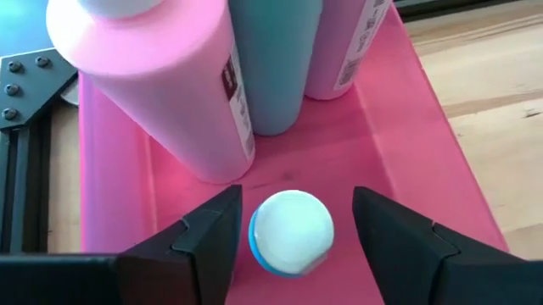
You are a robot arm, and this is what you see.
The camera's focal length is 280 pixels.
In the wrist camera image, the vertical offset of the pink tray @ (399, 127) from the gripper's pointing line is 1.0 centimetres up.
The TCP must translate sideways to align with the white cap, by 0.4 centimetres to the left.
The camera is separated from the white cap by 8.6 centimetres.
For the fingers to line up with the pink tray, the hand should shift 7.3 centimetres to the right.
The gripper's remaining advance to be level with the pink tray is 8.0 centimetres.
